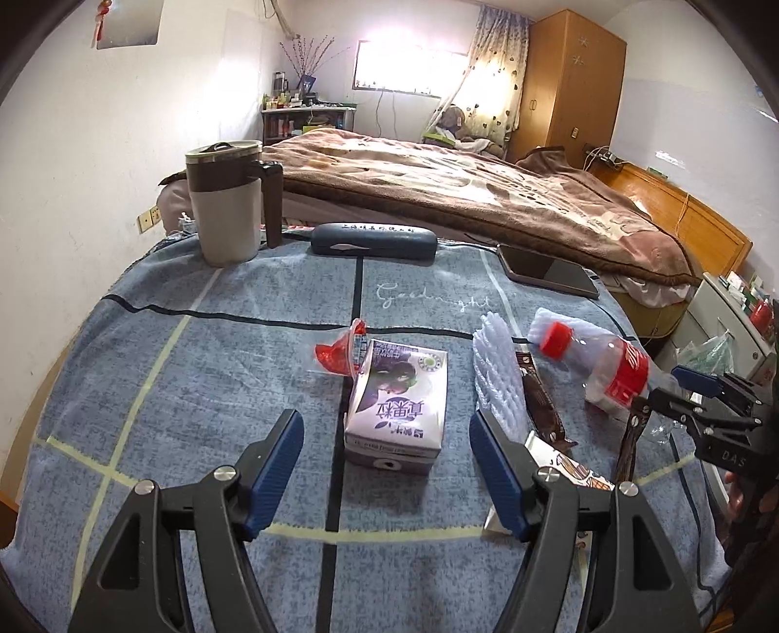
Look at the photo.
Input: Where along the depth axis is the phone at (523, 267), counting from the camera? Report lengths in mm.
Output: 352 millimetres from the camera.
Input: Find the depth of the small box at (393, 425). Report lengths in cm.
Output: Estimated at 14 centimetres.
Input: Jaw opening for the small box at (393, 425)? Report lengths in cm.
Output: It measures about 5 centimetres.
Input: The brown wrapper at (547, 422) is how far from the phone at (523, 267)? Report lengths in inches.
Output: 9 inches or so.
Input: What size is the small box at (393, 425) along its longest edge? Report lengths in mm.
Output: It measures roughly 75 millimetres.
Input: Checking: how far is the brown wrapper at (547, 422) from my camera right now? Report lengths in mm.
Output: It's 185 millimetres away.
